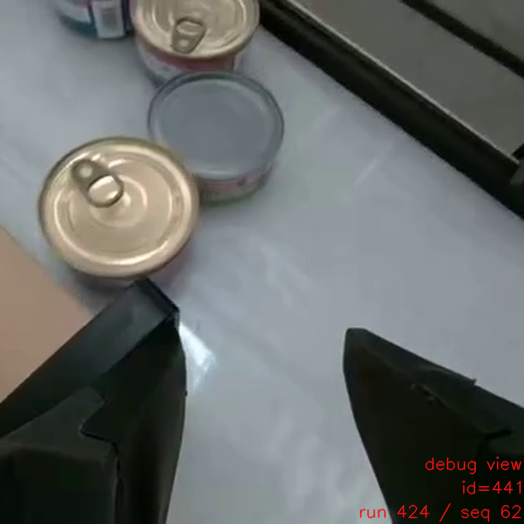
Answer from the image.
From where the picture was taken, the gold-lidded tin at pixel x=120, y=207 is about 24.7 centimeters away.
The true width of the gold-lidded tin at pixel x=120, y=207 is 8.2 centimeters.
